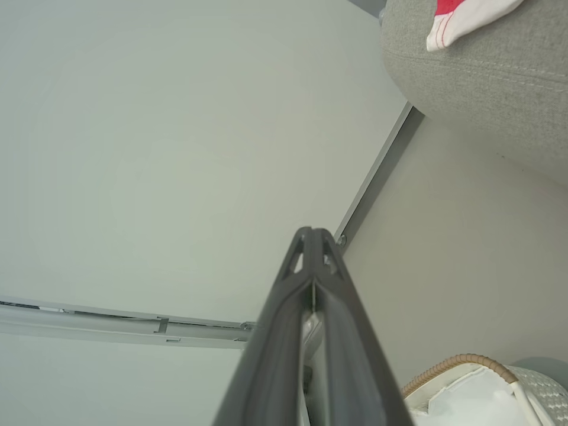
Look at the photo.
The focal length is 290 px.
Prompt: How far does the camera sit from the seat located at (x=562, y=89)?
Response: 15.5 centimetres.

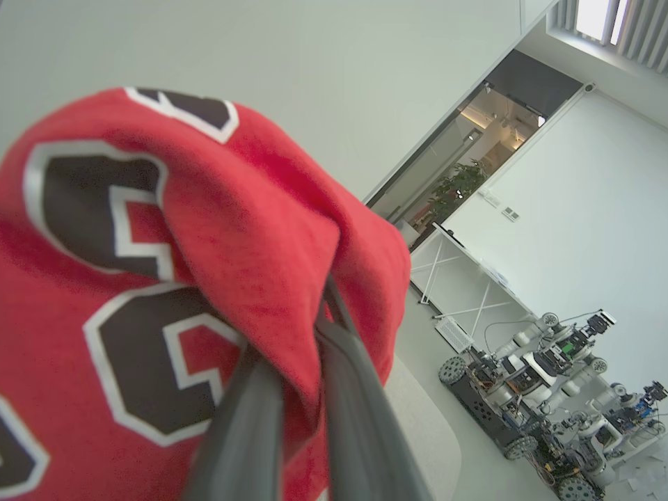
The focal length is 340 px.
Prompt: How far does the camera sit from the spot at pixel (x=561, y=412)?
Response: 241.8 centimetres.

